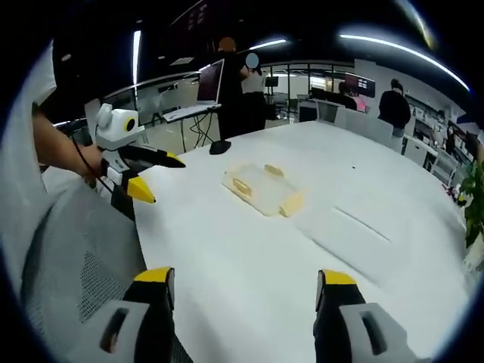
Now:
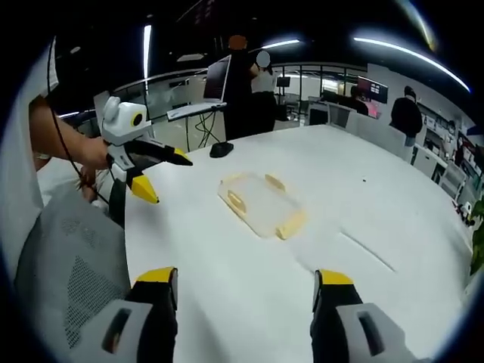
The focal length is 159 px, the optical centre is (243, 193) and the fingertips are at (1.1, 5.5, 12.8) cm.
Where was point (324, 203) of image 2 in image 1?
[320, 187]
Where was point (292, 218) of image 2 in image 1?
[293, 199]
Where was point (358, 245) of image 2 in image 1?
[354, 221]
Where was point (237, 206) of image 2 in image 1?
[242, 191]
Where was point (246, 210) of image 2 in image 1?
[251, 194]
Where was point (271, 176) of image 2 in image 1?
[270, 166]
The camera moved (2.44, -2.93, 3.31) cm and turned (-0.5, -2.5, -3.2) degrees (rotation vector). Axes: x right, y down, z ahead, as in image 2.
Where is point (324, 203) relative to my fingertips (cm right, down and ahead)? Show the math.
In image 1: (320, 187)
Lens distortion: too large to triangulate
Depth ≈ 30.3 cm
Right of the camera ≈ 17.2 cm
Down from the camera ≈ 2.2 cm
From the fingertips = (right, down, depth) − fingertips = (17.2, 2.2, 30.3) − (1.1, 5.5, 12.8) = (16.1, -3.3, 17.5) cm
Between the fingers? no
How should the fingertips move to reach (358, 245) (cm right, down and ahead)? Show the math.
In image 1: (354, 221)
Lens distortion: too large to triangulate
Depth ≈ 21.1 cm
Right of the camera ≈ 20.0 cm
Down from the camera ≈ 9.0 cm
From the fingertips = (right, down, depth) − fingertips = (20.0, 9.0, 21.1) − (1.1, 5.5, 12.8) = (18.9, 3.5, 8.3) cm
Between the fingers? no
